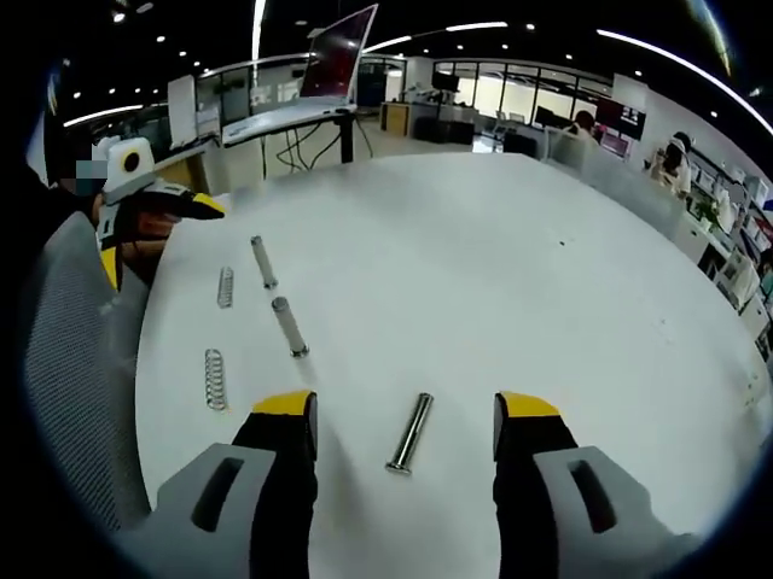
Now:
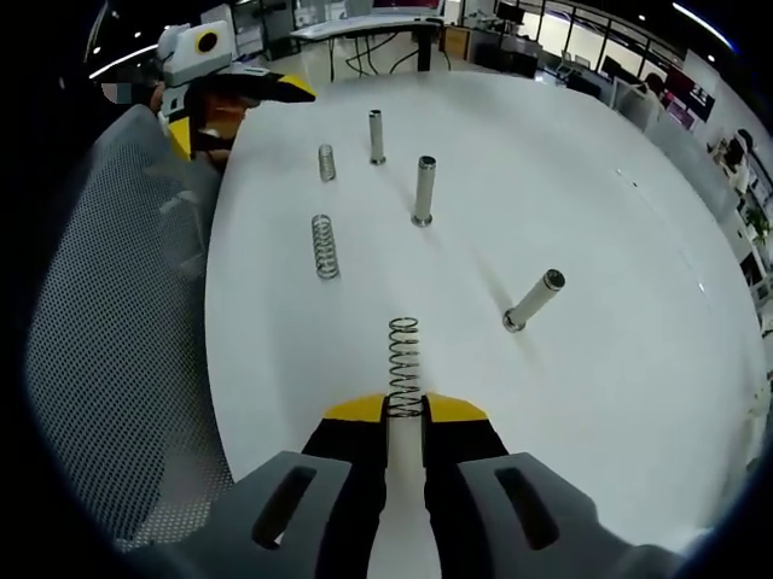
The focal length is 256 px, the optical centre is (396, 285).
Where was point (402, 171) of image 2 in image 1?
[291, 295]
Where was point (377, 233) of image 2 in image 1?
[258, 368]
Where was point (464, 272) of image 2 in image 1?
[334, 408]
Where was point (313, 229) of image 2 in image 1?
[206, 363]
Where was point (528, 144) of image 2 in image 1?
[436, 235]
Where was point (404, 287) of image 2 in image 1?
hidden
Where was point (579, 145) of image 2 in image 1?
[499, 219]
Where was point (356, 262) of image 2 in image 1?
[239, 397]
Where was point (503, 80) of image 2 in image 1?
[424, 161]
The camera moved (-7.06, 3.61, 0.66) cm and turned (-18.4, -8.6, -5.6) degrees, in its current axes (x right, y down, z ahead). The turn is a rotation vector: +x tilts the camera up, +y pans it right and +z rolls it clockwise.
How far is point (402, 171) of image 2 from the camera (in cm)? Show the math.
In image 1: (291, 295)
Lens distortion: too large to triangulate
Estimated depth ~ 23.5 cm
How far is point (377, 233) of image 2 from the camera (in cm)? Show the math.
In image 1: (258, 368)
Lens distortion: too large to triangulate
Estimated depth ~ 19.5 cm
